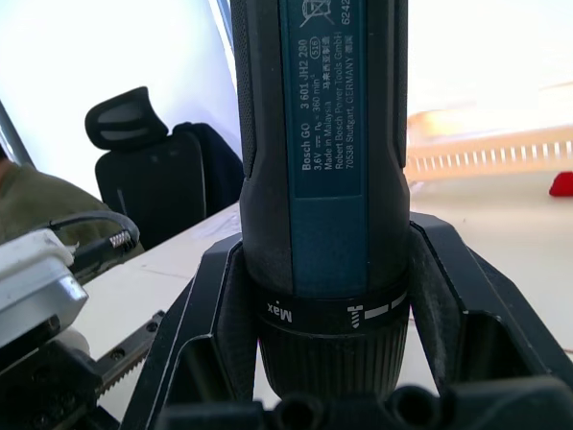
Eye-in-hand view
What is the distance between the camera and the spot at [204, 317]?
The depth of the spot at [204, 317] is 2.5 inches.
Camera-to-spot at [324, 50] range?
The camera sees the spot at [324, 50] at a depth of 2.4 inches.
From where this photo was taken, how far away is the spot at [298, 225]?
The spot at [298, 225] lies at roughly 2.7 inches from the camera.
